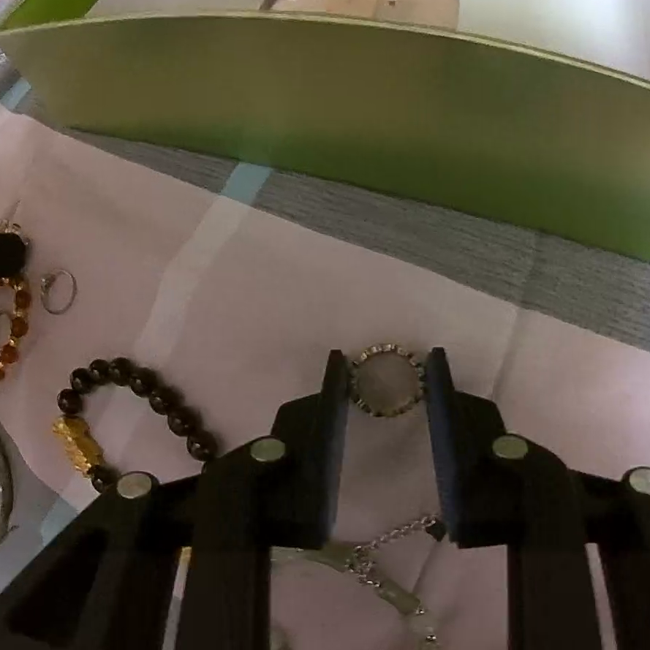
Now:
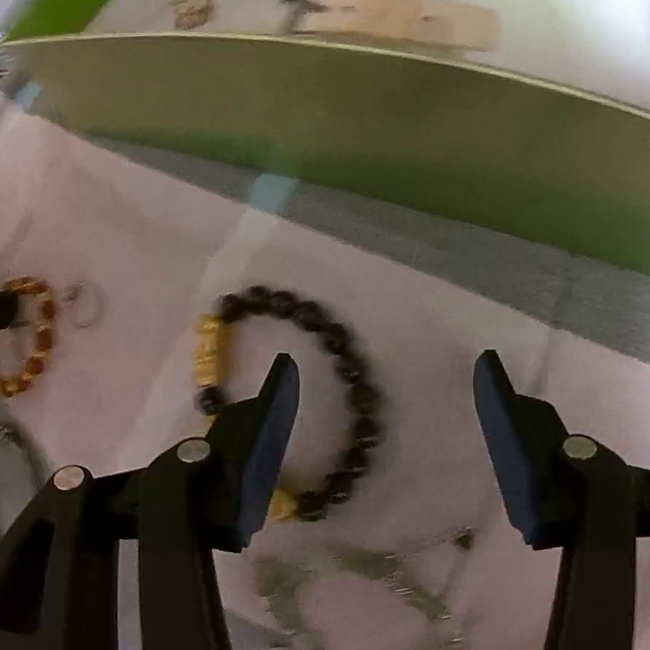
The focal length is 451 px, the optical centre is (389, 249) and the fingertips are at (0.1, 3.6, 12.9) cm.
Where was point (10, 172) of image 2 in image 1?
out of view
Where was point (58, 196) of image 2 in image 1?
[39, 189]
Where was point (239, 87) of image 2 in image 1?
[216, 64]
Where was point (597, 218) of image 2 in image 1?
[565, 190]
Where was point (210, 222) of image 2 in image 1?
[185, 211]
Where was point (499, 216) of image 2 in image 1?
[466, 197]
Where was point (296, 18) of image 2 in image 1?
[269, 4]
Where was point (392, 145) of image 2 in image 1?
[361, 121]
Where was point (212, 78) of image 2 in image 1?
[190, 56]
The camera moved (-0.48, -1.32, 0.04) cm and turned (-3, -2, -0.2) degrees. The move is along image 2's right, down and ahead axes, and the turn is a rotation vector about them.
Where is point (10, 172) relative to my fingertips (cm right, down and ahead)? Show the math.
Match in image 1: out of view, so can't triangulate
Estimated depth ≈ 18.4 cm
Right of the camera ≈ -21.3 cm
Down from the camera ≈ -4.3 cm
Offset = (right, down, depth) − fingertips = (-21.3, -4.3, 18.4) − (0.1, 3.6, 12.9) = (-21.4, -7.9, 5.5) cm
Would the fingertips close on that exact spot? no
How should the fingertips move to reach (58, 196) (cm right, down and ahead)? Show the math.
Match in image 1: (39, 189)
Lens distortion: too large to triangulate
Estimated depth ≈ 17.2 cm
Right of the camera ≈ -15.8 cm
Down from the camera ≈ -2.6 cm
Offset = (right, down, depth) − fingertips = (-15.8, -2.6, 17.2) − (0.1, 3.6, 12.9) = (-15.9, -6.2, 4.3) cm
Would the fingertips close on that exact spot? no
